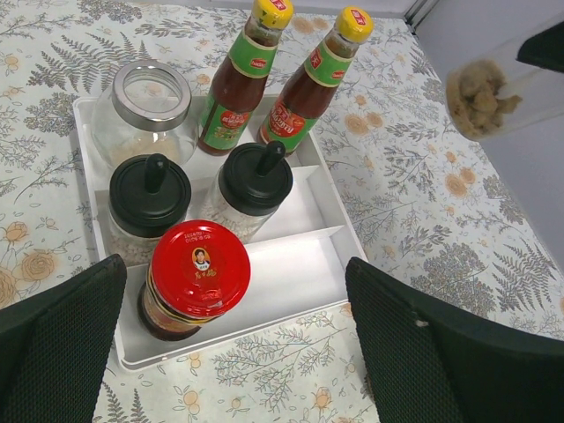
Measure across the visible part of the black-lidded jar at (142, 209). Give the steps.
Real size ~ 5.6 cm
Edges: (109, 209), (186, 209)
Apparent size = 186 - 109 = 77 px
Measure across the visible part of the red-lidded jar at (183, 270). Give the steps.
Real size ~ 6.1 cm
Edges: (161, 237), (215, 317)
Apparent size = sqrt((215 - 161)**2 + (317 - 237)**2) = 97 px
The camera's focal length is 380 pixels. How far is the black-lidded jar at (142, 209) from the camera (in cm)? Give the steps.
Distance = focal length * real size / apparent size = 380 * 5.6 / 77 = 27.6 cm
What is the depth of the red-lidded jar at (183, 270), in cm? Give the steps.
Distance = focal length * real size / apparent size = 380 * 6.1 / 97 = 23.9 cm
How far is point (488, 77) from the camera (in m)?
0.27
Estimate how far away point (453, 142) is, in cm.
62.0
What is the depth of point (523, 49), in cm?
24.0
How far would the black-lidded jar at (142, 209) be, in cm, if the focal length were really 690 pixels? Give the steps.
Distance = focal length * real size / apparent size = 690 * 5.6 / 77 = 50.2 cm
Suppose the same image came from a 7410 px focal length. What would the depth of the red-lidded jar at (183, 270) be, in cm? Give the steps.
Distance = focal length * real size / apparent size = 7410 * 6.1 / 97 = 466.0 cm
